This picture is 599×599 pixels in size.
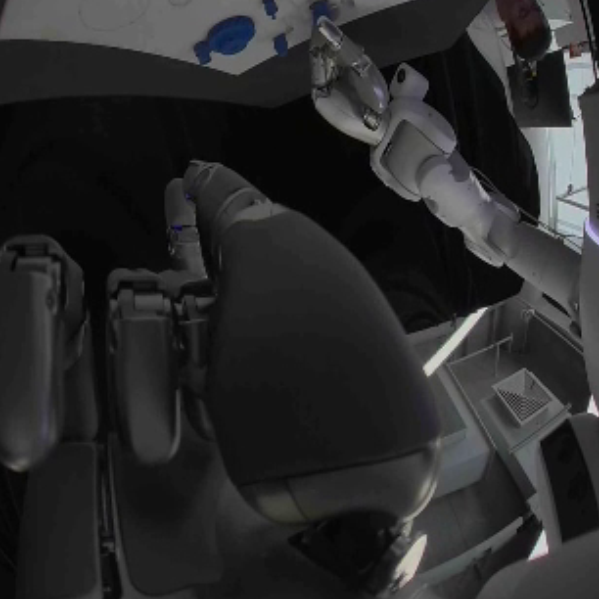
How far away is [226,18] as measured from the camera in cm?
21.3

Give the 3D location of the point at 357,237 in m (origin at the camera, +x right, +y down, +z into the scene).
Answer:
(0.267, -0.217, 1.182)

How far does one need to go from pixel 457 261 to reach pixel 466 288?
165 mm

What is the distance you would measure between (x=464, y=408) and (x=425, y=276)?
169.1 cm

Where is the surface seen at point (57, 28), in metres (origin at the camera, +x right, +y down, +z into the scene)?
(-0.187, -0.170, 0.098)

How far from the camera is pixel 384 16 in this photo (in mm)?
318

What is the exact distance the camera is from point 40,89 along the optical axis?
149 mm

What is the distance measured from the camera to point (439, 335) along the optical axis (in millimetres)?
2588

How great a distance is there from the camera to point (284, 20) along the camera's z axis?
0.863 feet

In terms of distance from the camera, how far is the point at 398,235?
120.8cm

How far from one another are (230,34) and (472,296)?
1.588 metres

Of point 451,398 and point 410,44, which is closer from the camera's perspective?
point 410,44

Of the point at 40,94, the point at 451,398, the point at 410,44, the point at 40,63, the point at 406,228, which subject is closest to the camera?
the point at 40,63

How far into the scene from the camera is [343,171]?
3.527 ft

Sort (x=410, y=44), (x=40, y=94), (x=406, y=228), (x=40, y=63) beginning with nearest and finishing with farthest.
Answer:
(x=40, y=63) < (x=40, y=94) < (x=410, y=44) < (x=406, y=228)

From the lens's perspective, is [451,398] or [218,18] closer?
[218,18]

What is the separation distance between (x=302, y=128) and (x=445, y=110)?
2.792 feet

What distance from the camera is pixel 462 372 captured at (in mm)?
2613

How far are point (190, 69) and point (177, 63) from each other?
0.129 feet

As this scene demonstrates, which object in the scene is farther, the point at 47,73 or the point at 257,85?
the point at 257,85

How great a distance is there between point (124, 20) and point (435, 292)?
4.905 ft

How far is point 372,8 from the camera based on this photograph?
27.9 centimetres

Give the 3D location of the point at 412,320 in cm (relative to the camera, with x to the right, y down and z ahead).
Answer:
(60.3, 10.0, 137.4)
